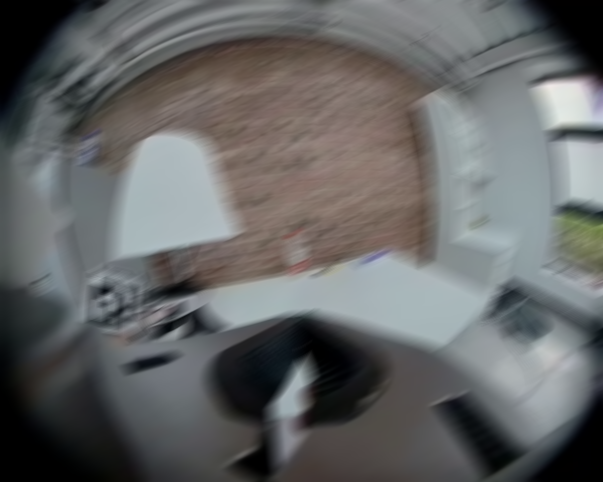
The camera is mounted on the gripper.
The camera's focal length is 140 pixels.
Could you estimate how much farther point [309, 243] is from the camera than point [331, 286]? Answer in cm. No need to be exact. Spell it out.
thirty-one centimetres
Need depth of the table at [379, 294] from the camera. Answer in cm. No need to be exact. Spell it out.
forty-seven centimetres
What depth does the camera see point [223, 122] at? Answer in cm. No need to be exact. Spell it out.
sixty-five centimetres
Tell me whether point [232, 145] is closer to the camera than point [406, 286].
no
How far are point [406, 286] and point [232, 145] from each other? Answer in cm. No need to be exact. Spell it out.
one hundred ten centimetres
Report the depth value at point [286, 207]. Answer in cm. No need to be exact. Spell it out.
eighty-two centimetres
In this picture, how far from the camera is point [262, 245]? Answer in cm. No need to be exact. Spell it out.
eighty-four centimetres
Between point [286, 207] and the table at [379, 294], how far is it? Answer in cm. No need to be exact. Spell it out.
sixty-four centimetres
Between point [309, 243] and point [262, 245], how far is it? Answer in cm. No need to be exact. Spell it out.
twenty-eight centimetres
